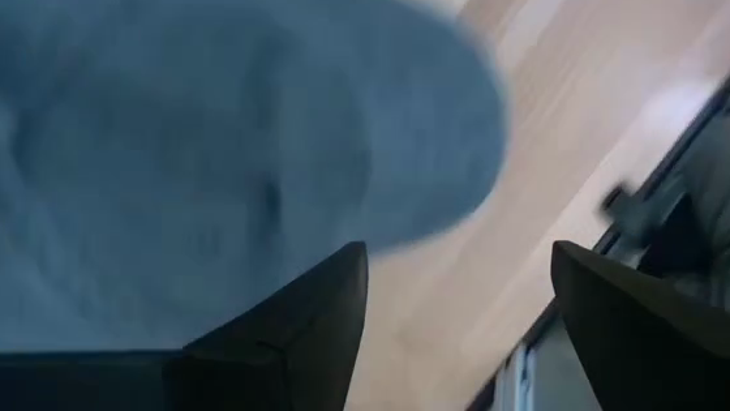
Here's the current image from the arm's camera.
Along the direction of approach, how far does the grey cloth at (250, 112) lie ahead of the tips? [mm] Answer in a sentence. Counting only the direction the gripper points, the grey cloth at (250, 112) is ahead of the jaw tips by 102 millimeters.
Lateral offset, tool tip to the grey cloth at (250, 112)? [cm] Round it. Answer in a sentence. Relative to the jaws, the side-to-side position of the grey cloth at (250, 112) is 9 centimeters left.
